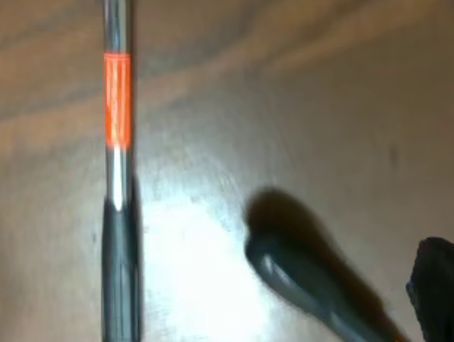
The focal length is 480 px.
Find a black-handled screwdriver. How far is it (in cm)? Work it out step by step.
Location: (296, 276)
Endpoints: (321, 321), (345, 290)
Size in pixels = sqrt((345 - 321)**2 + (321 - 290)**2) = 39 px
Physical size ~ 1.6 cm
Distance = focal length * physical size / size in pixels = 480 * 1.6 / 39 = 19.7 cm
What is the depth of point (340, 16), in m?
0.17
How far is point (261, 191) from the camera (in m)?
0.19
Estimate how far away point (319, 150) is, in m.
0.18
